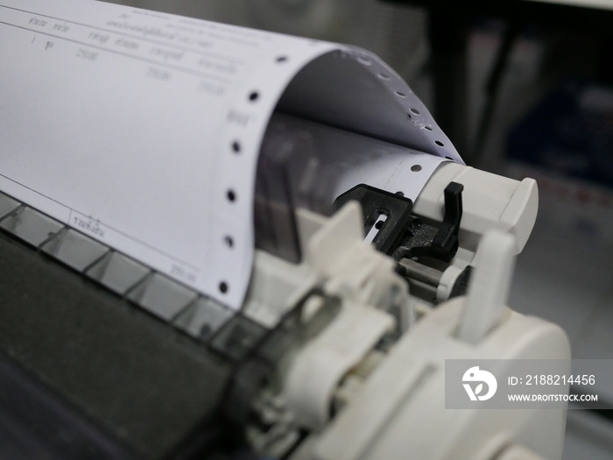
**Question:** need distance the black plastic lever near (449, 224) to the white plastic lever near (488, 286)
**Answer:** ~6.2 cm

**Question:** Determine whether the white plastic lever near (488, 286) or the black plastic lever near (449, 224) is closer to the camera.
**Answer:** I'd say the white plastic lever.

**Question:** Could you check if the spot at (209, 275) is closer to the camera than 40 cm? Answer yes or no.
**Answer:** Yes

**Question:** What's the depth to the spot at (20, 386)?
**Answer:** I'd say 22.0 cm.

